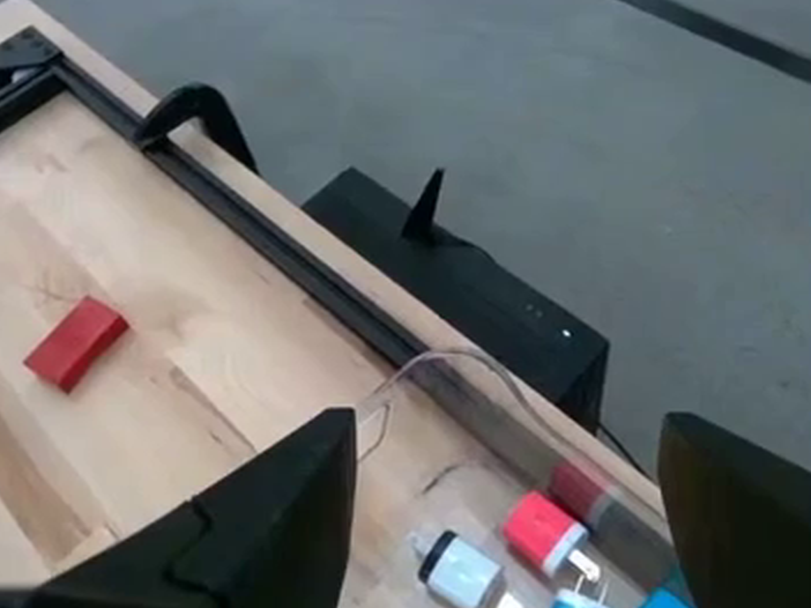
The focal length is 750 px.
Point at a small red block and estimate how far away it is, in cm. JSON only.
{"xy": [93, 324], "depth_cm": 51.3}
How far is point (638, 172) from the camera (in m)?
1.710
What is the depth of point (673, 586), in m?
0.374
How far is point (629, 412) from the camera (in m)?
1.396
